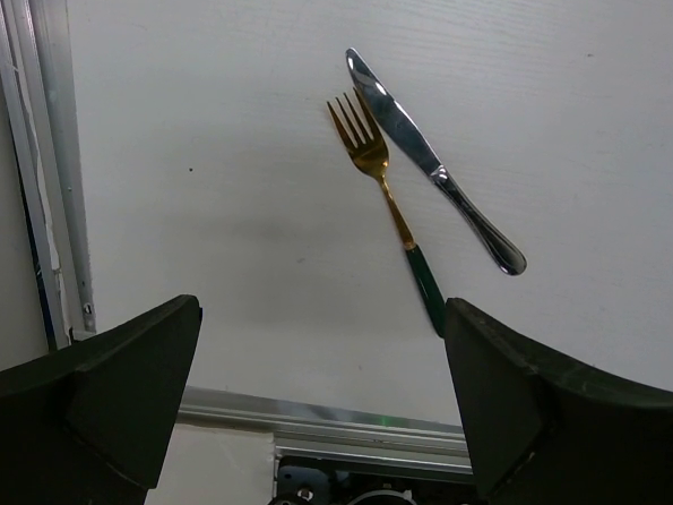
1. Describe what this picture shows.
A gold fork with a dark green handle and a silver knife lie side by side on a white surface with metal edging, with two dark gripper fingers at the bottom.
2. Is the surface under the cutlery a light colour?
Yes, the surface is whitish.
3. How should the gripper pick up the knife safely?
Grip it by the handle.
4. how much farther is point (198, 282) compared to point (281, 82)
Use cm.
6.1 cm
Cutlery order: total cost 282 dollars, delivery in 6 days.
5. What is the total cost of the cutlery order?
The total cost is 282 dollars.
